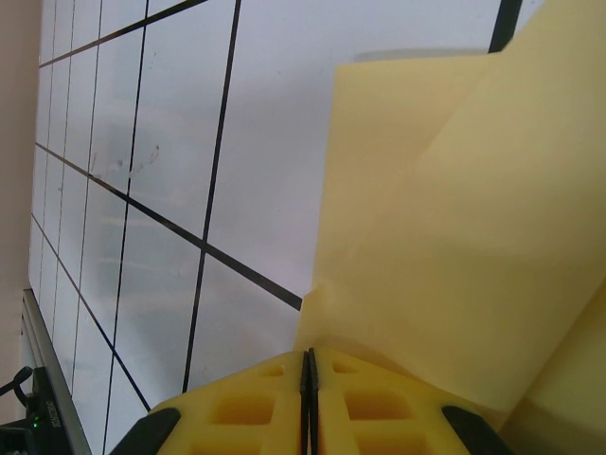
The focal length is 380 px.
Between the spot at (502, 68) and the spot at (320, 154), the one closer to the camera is the spot at (502, 68).
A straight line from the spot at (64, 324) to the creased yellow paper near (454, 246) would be 39.8 cm long.
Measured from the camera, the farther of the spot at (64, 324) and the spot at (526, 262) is the spot at (64, 324).
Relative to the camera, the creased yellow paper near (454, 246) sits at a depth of 6.8 cm.
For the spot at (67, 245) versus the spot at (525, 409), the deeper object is the spot at (67, 245).
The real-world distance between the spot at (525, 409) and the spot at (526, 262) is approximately 2.6 cm.
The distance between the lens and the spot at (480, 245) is 6.5 cm.
